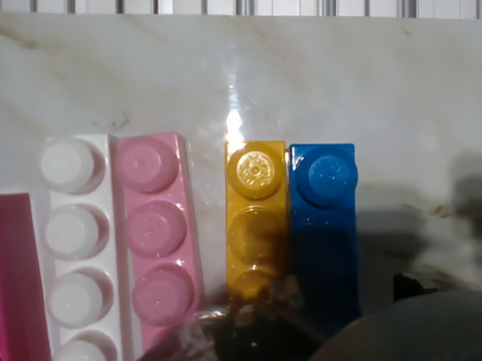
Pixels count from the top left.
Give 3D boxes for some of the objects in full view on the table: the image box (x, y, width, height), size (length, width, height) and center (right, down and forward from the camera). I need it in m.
- magenta toy brick: [114, 133, 89, 216]; [0.101, 0.032, 0.038]; [-0.039, 0.029, 0.231] m
- yellow toy brick: [226, 141, 62, 162]; [0.076, 0.030, 0.035]; [0.008, 0.019, 0.232] m

